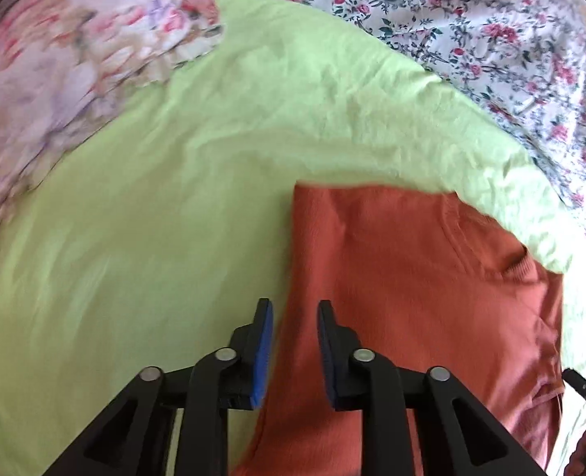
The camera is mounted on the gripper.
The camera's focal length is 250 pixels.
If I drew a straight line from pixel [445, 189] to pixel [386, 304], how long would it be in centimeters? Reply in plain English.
I get 16.1 cm.
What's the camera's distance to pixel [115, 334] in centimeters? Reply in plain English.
12.2 cm.
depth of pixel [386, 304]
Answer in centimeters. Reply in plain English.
About 16.2 cm.
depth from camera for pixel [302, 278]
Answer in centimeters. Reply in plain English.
15.4 cm or so.
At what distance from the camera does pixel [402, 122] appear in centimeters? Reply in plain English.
The depth is 23.4 cm.
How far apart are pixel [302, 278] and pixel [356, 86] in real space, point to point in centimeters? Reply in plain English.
It's about 20.7 cm.
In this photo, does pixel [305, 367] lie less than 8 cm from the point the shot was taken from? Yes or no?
No
